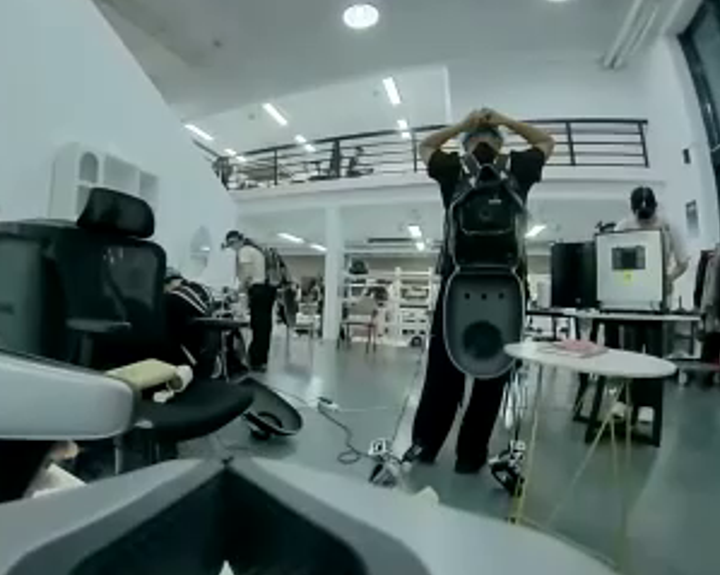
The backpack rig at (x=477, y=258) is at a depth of 5.4 ft.
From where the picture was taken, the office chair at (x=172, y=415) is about 2.9 ft away.
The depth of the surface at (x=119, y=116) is 8.5 ft.
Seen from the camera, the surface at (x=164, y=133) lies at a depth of 10.7 ft.
